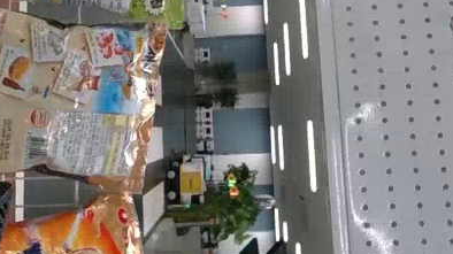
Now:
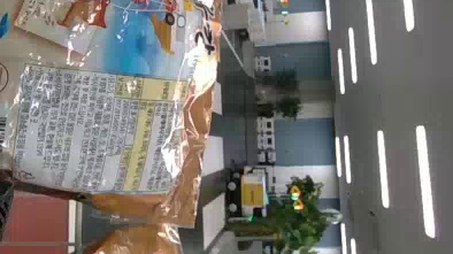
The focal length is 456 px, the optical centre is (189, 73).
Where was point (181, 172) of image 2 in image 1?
[134, 164]
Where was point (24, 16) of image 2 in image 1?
[57, 87]
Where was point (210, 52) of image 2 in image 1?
[151, 97]
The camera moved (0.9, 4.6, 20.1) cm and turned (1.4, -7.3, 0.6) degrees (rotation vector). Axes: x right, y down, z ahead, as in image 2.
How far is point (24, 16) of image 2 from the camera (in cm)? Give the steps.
Match in image 1: (57, 87)
Lens distortion: small
With the camera's turn undone = (57, 87) rotated by (-1.4, 7.3, -0.6) degrees = (118, 99)
Parallax in x = 118 − 24 = 94 px
Pixels from centre = 118 − 189 = -71 px
Depth = (focal length × move right − pixels from centre × move ahead) ÷ parallax = (456 × 0.9 − (-71) × 20.1) ÷ 94 = (410.4 − (-1427.1)) ÷ 94 = 1837.5 ÷ 94 = 19.5 cm
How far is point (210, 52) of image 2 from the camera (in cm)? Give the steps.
Match in image 1: (151, 97)
Lens distortion: small
With the camera's turn undone = (151, 97) rotated by (-1.4, 7.3, -0.6) degrees = (209, 108)
Parallax in y = 108 − 52 = 56 px
Pixels from centre = 108 − 73 = 35 px
Depth = (focal length × move down − pixels from centre × move ahead) ÷ parallax = (456 × 4.6 − 35 × 20.1) ÷ 56 = (2097.6 − 703.5) ÷ 56 = 1394.1 ÷ 56 = 24.9 cm
